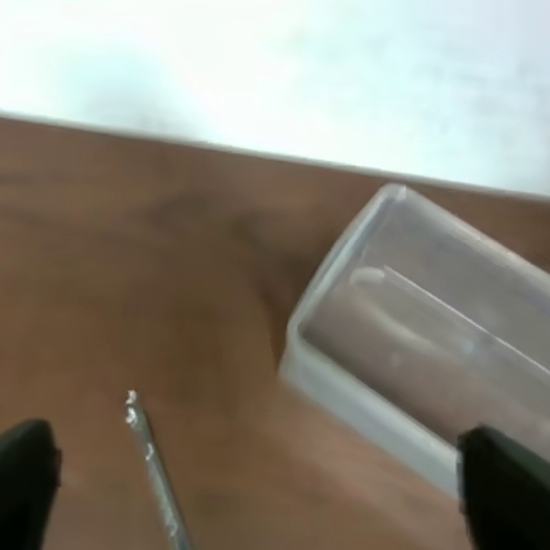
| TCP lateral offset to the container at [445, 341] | 0.177 metres right |
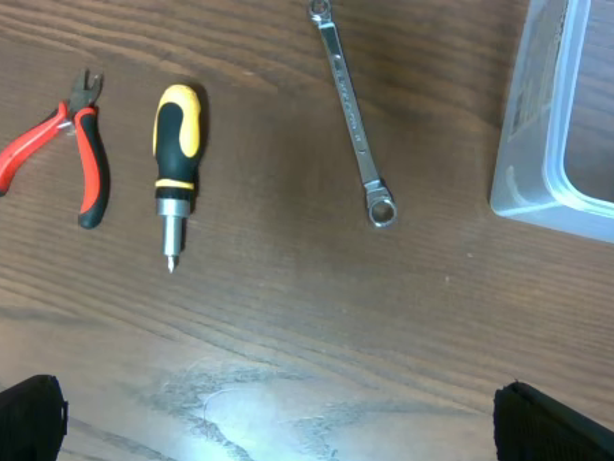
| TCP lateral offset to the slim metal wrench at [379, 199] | 0.065 metres right |
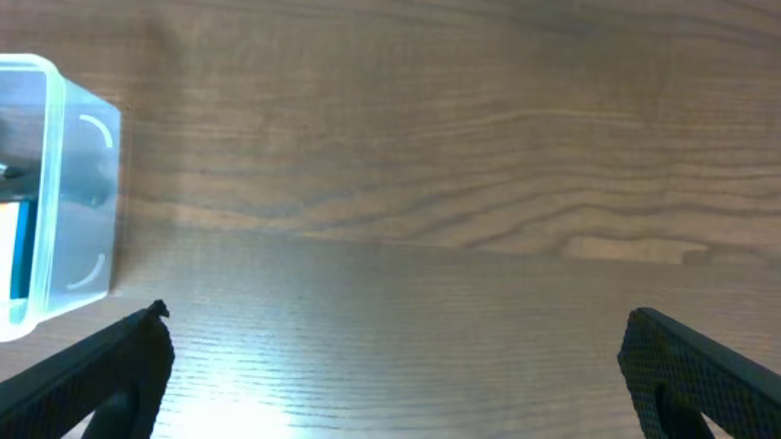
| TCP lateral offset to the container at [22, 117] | 0.318 metres left |
